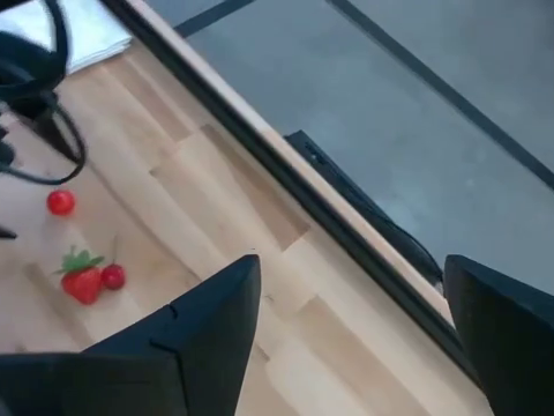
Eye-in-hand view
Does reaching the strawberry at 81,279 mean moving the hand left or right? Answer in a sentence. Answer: The strawberry at 81,279 lies to the gripper's left.
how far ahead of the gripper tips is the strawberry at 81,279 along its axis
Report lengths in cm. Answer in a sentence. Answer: Ignoring sideways offset, the strawberry at 81,279 is ahead of the fingertips along the gripper's pointing direction by 18.6 cm.
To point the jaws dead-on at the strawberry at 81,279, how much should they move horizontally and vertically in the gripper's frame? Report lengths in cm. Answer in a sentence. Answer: The sideways and vertical offset from the gripper's axis to the strawberry at 81,279 is 22.6 cm to the left and 11.8 cm down.
